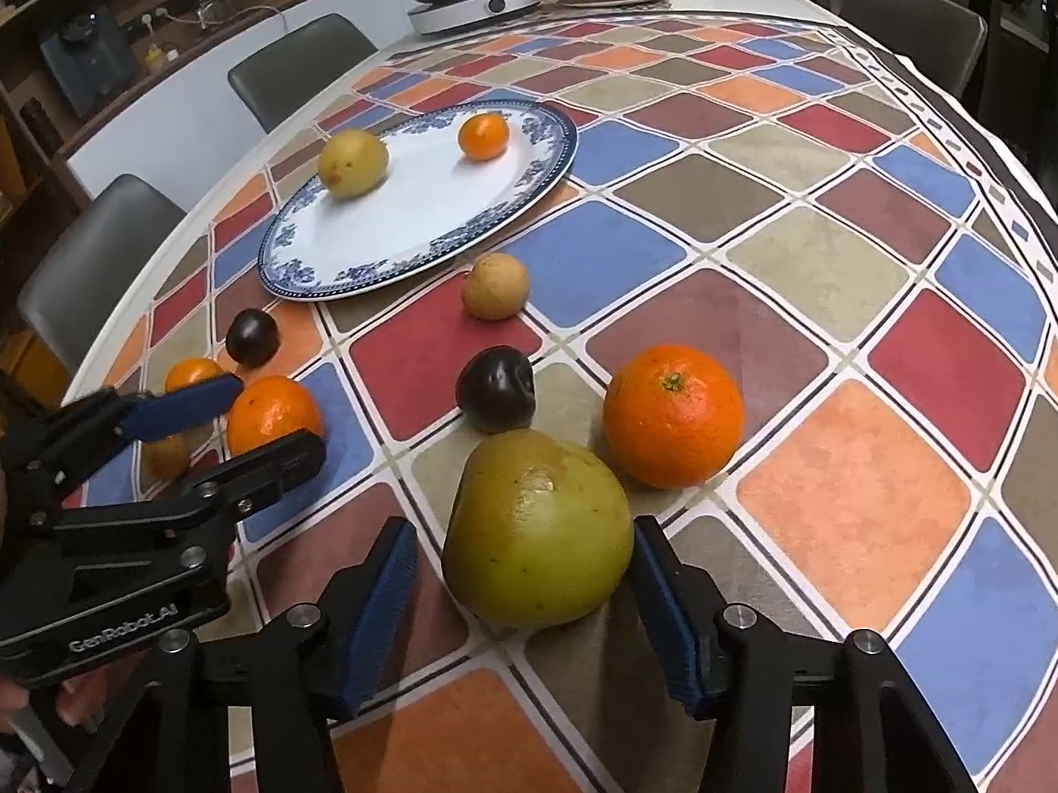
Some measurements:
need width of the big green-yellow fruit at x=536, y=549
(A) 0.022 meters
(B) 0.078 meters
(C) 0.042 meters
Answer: (C) 0.042 meters
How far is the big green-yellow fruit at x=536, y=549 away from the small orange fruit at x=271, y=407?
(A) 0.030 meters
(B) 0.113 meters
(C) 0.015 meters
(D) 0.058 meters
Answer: (B) 0.113 meters
